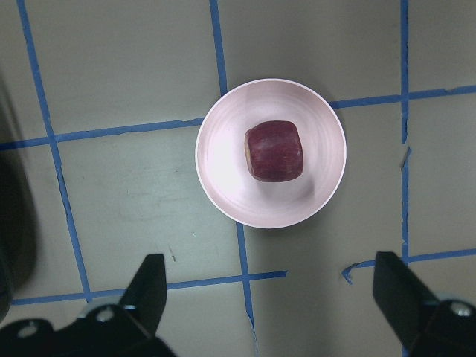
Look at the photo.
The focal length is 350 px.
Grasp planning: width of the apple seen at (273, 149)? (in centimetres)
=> Best guess: 6.5 cm.
